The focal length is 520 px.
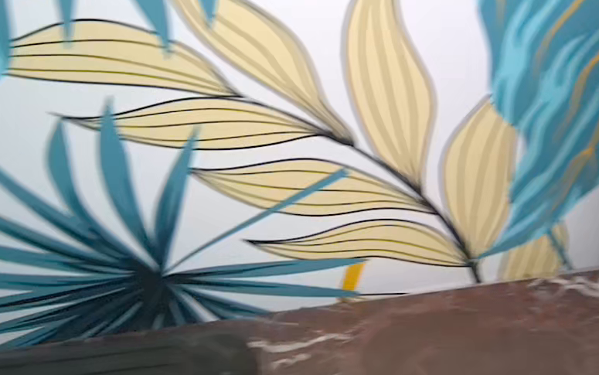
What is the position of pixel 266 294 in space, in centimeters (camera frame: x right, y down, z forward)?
(-3.6, 10.9, 59.2)

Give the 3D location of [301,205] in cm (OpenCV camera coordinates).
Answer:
(0.3, 1.6, 54.6)

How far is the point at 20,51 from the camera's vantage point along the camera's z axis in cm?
45.0

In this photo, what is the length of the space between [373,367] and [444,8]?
1.064 ft

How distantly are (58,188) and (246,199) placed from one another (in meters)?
0.181

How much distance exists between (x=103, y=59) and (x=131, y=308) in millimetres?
261

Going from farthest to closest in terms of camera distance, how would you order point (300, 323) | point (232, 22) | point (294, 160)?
1. point (300, 323)
2. point (294, 160)
3. point (232, 22)

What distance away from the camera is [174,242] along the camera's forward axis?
0.552 metres

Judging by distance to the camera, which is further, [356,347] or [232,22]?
[356,347]

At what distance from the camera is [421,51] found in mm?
482

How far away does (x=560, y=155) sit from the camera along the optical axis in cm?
54.6

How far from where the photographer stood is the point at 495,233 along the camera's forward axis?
1.917 feet

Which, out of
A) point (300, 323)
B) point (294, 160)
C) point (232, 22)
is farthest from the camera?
point (300, 323)

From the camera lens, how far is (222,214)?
54.3 centimetres

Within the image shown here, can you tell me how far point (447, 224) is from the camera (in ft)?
1.883

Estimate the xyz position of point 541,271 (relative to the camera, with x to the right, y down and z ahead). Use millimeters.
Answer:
(288, 92, 617)

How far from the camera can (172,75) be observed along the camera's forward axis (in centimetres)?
47.1

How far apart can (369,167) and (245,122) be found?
0.442ft

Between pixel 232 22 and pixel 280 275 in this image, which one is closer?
pixel 232 22

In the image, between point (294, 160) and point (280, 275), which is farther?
point (280, 275)

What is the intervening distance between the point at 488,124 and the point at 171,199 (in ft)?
1.084

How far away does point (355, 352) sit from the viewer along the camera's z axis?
0.526m

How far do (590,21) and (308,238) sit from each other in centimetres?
34.6
